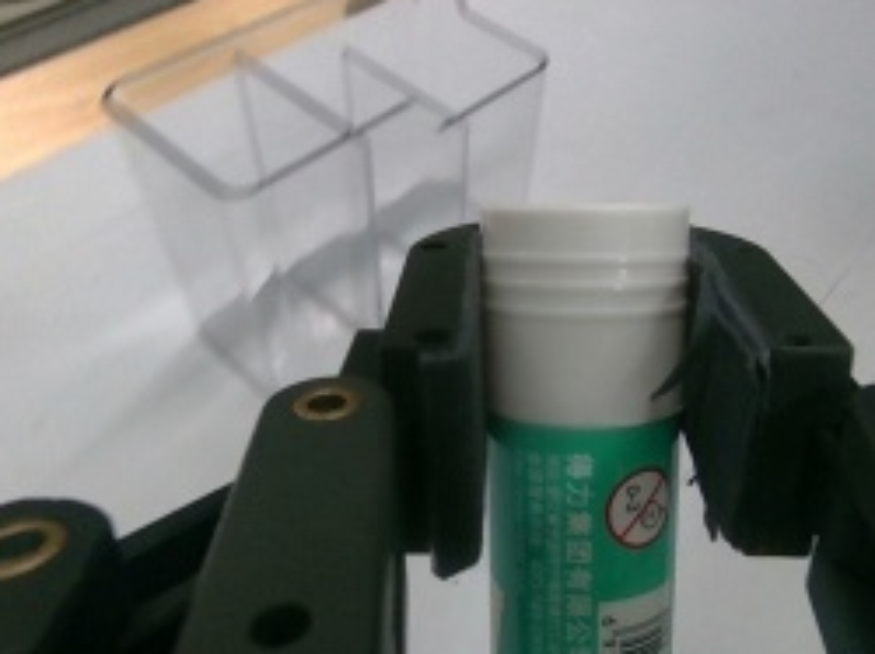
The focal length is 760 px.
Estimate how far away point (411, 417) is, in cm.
7.7
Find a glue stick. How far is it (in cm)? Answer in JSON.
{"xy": [582, 264], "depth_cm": 8.0}
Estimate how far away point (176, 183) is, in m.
0.20
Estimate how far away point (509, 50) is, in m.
0.26
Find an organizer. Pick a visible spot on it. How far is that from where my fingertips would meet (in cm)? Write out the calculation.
Where the fingertips would meet: pixel (562, 331), depth ≈ 10.8 cm
Organizer: pixel (330, 134), depth ≈ 21.6 cm
Forward = object depth - fingertip depth = 21.6 - 10.8 = 10.8 cm
Right of the fingertips ≈ -6.1 cm
Down from the fingertips ≈ -6.1 cm
Distance = √(forward² + right² + down²) = √(10.8² + (-6.1)² + (-6.1)²) = 13.8 cm
